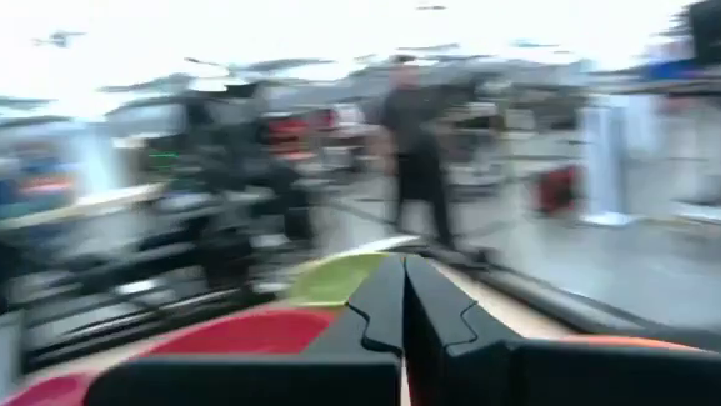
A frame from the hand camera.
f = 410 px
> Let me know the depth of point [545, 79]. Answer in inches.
127.2
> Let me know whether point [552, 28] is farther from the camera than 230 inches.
No
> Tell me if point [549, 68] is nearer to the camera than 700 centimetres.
Yes
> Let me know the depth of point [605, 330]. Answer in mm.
454
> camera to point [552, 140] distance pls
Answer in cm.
325.4
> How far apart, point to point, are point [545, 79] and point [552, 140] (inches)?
19.2
